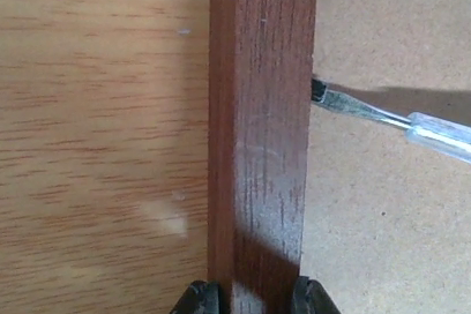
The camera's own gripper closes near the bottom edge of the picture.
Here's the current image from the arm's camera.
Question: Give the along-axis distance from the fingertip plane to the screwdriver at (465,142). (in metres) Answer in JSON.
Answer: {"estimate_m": 0.025}

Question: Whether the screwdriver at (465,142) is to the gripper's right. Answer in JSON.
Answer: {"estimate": true}

